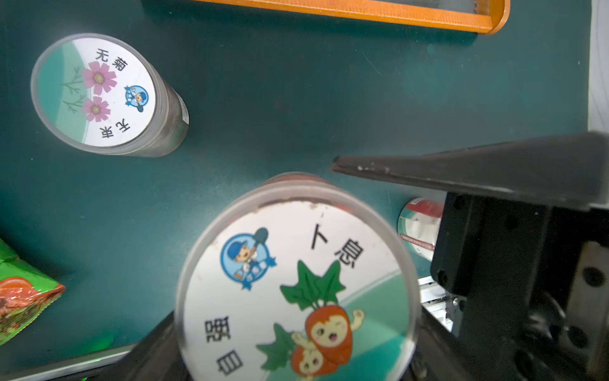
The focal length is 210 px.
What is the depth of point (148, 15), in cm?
23.7
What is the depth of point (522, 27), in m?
0.367
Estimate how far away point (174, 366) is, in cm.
7.1
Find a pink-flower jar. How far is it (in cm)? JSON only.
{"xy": [104, 101], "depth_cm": 16.0}
